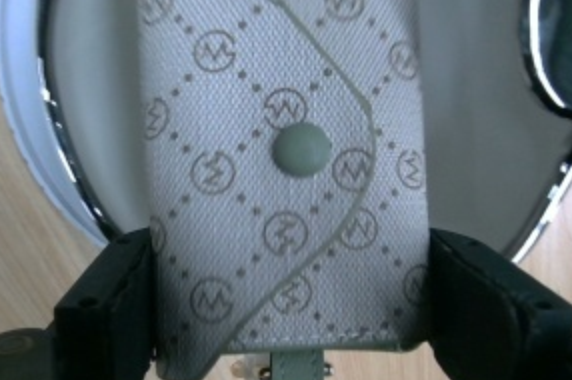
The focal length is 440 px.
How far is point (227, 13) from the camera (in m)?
0.074
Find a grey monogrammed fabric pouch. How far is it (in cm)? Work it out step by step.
Pixel: (291, 235)
Edge pixels: (151, 187), (423, 174)
Span in pixels = √((423 − 151)² + (187 − 174)²) = 272 px
Actual span ≈ 4.9 cm
Distance = focal length × actual span / span in pixels = 440 × 4.9 / 272 = 7.9 cm
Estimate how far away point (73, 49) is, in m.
0.094
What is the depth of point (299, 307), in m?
0.077
